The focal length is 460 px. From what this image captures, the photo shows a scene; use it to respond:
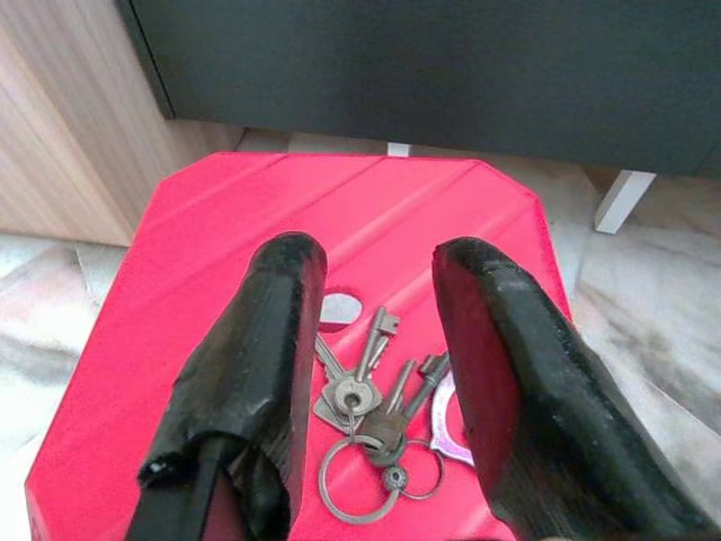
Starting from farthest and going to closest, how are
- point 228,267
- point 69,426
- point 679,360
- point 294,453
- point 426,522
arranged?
point 679,360, point 228,267, point 69,426, point 426,522, point 294,453

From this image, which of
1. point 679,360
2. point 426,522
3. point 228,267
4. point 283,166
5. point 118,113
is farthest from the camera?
point 679,360

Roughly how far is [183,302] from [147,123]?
1.724 ft

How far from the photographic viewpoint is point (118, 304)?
0.255 m

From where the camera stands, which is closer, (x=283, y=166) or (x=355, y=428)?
(x=355, y=428)

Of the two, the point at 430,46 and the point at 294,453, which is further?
the point at 430,46

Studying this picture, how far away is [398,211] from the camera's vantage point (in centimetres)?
28.9

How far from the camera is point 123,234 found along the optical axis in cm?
70.1

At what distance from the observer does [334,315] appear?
0.240m

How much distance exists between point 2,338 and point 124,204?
327 millimetres

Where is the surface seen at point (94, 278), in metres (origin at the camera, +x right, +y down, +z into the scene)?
(-0.471, 0.028, 0.802)

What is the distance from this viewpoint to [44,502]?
0.628 ft

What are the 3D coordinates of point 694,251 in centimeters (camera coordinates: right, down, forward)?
(62.2, -2.0, 83.3)

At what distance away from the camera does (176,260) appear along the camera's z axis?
0.271m

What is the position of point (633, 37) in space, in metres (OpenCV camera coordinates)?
(0.308, -0.252, 0.506)

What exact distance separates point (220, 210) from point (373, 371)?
0.150 meters

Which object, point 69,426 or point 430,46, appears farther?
point 430,46

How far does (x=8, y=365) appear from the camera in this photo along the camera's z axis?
27.78 inches

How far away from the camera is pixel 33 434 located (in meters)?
0.642

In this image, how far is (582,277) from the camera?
801mm

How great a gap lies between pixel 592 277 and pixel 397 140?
1.421 feet

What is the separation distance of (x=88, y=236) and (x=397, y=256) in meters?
0.644

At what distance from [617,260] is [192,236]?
0.790m
